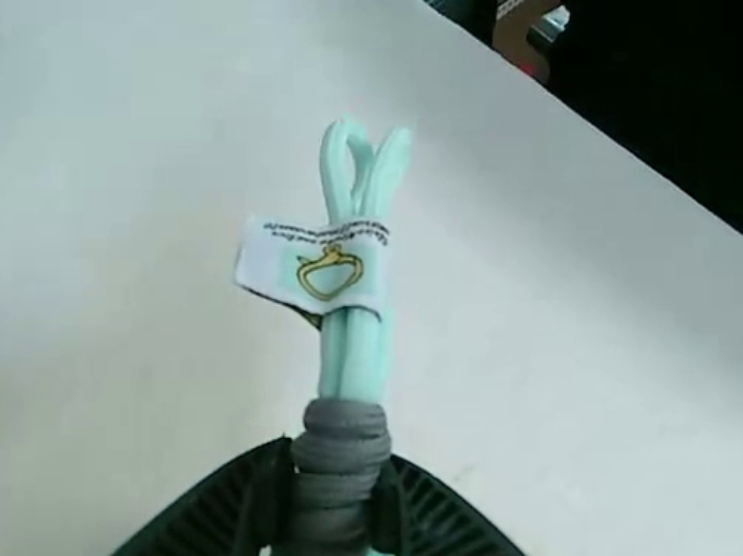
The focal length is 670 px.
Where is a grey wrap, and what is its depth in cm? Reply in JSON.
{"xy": [341, 450], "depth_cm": 12.5}
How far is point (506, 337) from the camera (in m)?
0.377
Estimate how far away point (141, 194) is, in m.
0.395
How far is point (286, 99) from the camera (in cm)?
42.2
